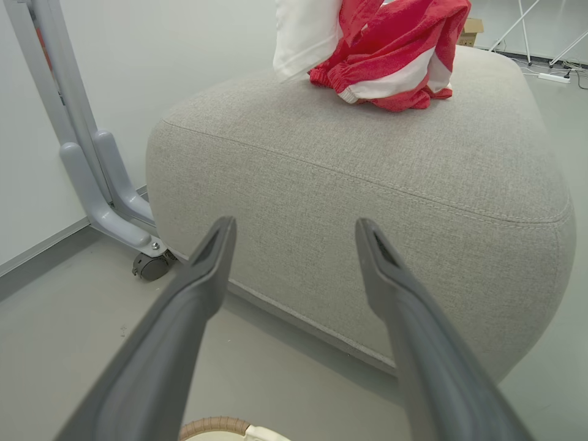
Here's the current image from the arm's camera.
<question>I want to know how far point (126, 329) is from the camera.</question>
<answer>Roughly 50.1 centimeters.</answer>
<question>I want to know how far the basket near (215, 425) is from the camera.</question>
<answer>Roughly 27.2 centimeters.</answer>
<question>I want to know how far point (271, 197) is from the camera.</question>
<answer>Roughly 33.3 centimeters.</answer>
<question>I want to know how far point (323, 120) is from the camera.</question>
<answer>Roughly 35.2 centimeters.</answer>
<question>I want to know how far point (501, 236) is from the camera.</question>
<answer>Roughly 25.9 centimeters.</answer>
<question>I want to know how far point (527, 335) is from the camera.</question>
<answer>Roughly 28.8 centimeters.</answer>
